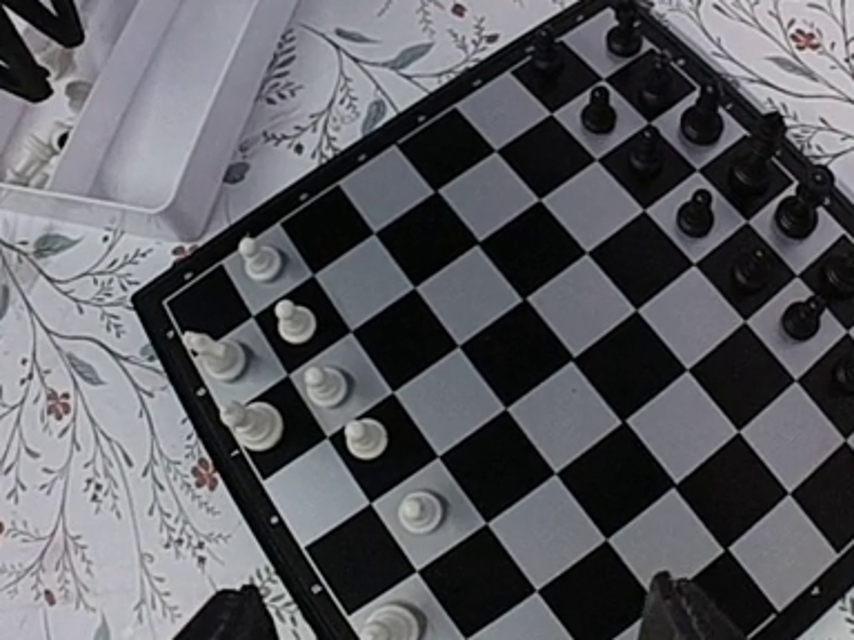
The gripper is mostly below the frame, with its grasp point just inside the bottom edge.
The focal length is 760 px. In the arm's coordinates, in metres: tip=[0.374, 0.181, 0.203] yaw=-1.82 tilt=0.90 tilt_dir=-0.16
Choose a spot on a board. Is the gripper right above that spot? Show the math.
Board: pixel (612, 416)
Spot straight below the gripper: (508, 596)
Error right in the image ~ 0.041 m
Error up in the image ~ 0.066 m
Image right, in the arm's axes = (cos(yaw), sin(yaw)) = (cos(-1.82), sin(-1.82)) = (-0.247, -0.969)
Image up, in the arm's axes = (-sin(yaw), cos(yaw)) = (0.969, -0.247)
Move = error right * image right + error up * image up = 0.041 * (-0.247, -0.969) + 0.066 * (0.969, -0.247) = (0.054, -0.056) m
Target = tip + move = (0.374, 0.181) + (0.054, -0.056) = (0.428, 0.125) m
Length of the move = sqrt(0.054**2 + (-0.056)**2) = 0.078 m
Lined up (within 0.02 m)? 0.078 >= 0.02, so no
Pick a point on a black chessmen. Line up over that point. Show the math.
Black chessmen: pixel (797, 216)
Spot straight below the gripper: (508, 596)
Error right in the image ~ 0.128 m
Error up in the image ~ 0.140 m
Image right, in the arm's axes = (cos(yaw), sin(yaw)) = (cos(-1.82), sin(-1.82)) = (-0.247, -0.969)
Image up, in the arm's axes = (-sin(yaw), cos(yaw)) = (0.969, -0.247)
Move = error right * image right + error up * image up = 0.128 * (-0.247, -0.969) + 0.140 * (0.969, -0.247) = (0.104, -0.159) m
Target = tip + move = (0.374, 0.181) + (0.104, -0.159) = (0.478, 0.022) m
Length of the move = sqrt(0.104**2 + (-0.159)**2) = 0.190 m
Lined up already (within 0.02 m)? 0.190 >= 0.02, so no
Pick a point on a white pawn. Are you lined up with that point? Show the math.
White pawn: pixel (296, 323)
Spot straight below the gripper: (508, 596)
Error right in the image ~ -0.081 m
Error up in the image ~ 0.109 m
Image right, in the arm's axes = (cos(yaw), sin(yaw)) = (cos(-1.82), sin(-1.82)) = (-0.247, -0.969)
Image up, in the arm's axes = (-sin(yaw), cos(yaw)) = (0.969, -0.247)
Move = error right * image right + error up * image up = -0.081 * (-0.247, -0.969) + 0.109 * (0.969, -0.247) = (0.126, 0.052) m
Target = tip + move = (0.374, 0.181) + (0.126, 0.052) = (0.500, 0.233) m
Length of the move = sqrt(0.126**2 + 0.052**2) = 0.136 m
Lined up (within 0.02 m)? 0.136 >= 0.02, so no
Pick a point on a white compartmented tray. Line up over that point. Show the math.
White compartmented tray: pixel (187, 12)
Spot straight below the gripper: (508, 596)
Error right in the image ~ -0.173 m
Error up in the image ~ 0.314 m
Image right, in the arm's axes = (cos(yaw), sin(yaw)) = (cos(-1.82), sin(-1.82)) = (-0.247, -0.969)
Image up, in the arm's axes = (-sin(yaw), cos(yaw)) = (0.969, -0.247)
Move = error right * image right + error up * image up = -0.173 * (-0.247, -0.969) + 0.314 * (0.969, -0.247) = (0.347, 0.090) m
Target = tip + move = (0.374, 0.181) + (0.347, 0.090) = (0.721, 0.271) m
Length of the move = sqrt(0.347**2 + 0.090**2) = 0.358 m
Lined up already (within 0.02 m)? 0.358 >= 0.02, so no
